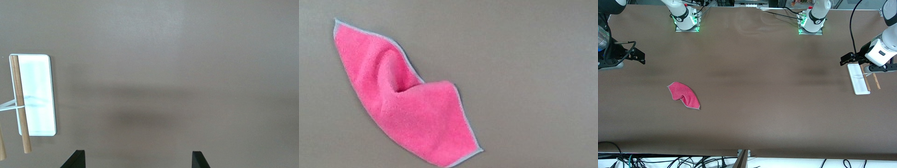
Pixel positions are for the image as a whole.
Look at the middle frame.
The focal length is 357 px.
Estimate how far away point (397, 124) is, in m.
0.551
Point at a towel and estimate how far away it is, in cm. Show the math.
Location: (406, 96)
Endpoints: (336, 49), (478, 153)
Size in the image = √((478 - 336)² + (153 - 49)²) = 176 px
Physical size ≈ 27.1 cm
Distance = focal length · physical size / size in the image = 357 · 27.1 / 176 = 55.0 cm
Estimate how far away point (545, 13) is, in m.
0.547
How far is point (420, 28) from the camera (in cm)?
54.1
